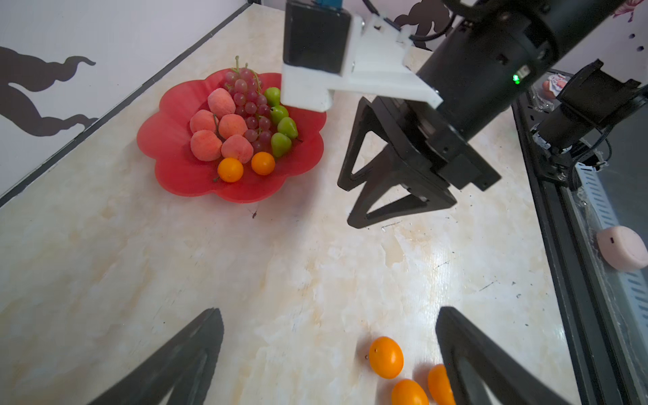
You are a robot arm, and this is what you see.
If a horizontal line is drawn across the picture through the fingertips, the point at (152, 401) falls below it.
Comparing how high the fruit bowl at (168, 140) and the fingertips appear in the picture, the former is higher.
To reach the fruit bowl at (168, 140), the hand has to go left.
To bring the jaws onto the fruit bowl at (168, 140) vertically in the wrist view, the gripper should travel 5mm up.
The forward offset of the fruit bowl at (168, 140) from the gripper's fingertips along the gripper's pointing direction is 257mm.
